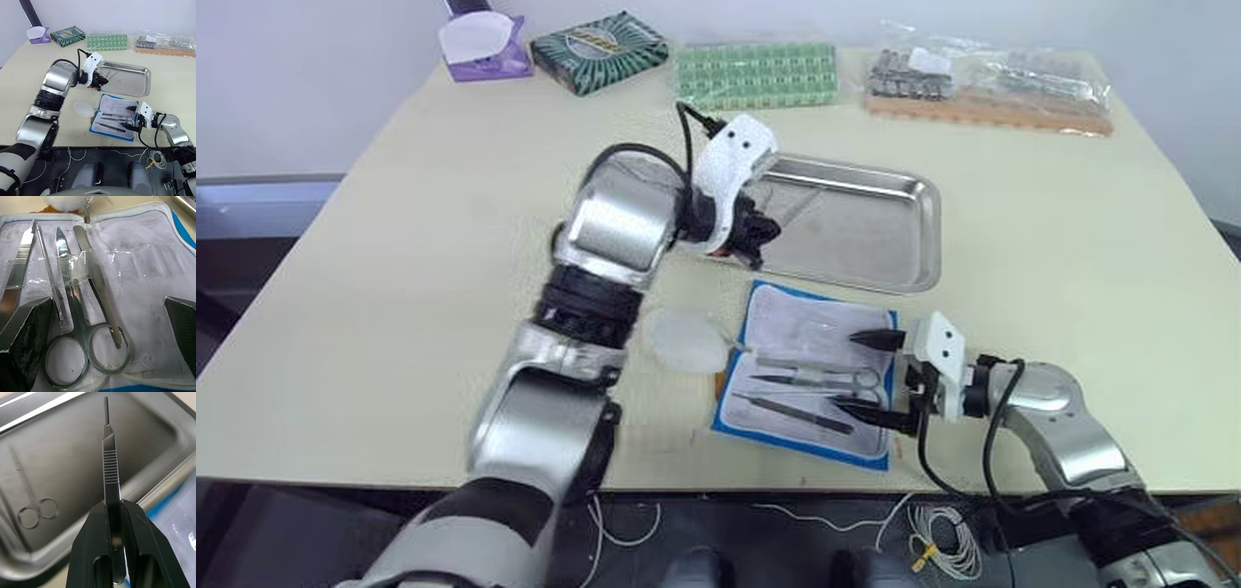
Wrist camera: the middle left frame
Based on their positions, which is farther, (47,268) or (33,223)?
(33,223)

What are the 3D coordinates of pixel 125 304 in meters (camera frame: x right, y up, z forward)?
(0.017, -0.006, 0.100)

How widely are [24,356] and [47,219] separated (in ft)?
0.425

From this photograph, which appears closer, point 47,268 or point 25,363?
point 25,363

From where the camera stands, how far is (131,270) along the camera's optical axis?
11.4cm

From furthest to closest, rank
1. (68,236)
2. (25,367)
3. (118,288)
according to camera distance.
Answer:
(68,236)
(118,288)
(25,367)

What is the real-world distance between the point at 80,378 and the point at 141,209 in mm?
158

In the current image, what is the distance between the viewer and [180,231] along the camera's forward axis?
14.5 cm

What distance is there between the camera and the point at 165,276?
11.2 cm

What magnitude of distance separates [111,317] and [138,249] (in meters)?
0.061

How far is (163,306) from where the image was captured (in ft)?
0.328

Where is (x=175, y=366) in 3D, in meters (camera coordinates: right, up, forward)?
(0.038, -0.036, 0.080)

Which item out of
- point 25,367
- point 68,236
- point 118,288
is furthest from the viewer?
point 68,236

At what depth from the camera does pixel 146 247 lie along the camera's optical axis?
126mm

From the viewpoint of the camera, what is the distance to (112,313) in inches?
3.79

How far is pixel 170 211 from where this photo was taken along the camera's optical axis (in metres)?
0.159

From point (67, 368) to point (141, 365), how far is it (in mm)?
37

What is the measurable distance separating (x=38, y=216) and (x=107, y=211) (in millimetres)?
67

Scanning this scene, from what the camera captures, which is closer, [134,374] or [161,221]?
[134,374]

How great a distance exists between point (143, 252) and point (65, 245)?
0.201ft

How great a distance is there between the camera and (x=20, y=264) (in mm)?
116

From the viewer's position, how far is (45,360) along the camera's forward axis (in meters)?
0.081

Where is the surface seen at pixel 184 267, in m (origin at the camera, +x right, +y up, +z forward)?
(0.062, 0.019, 0.116)
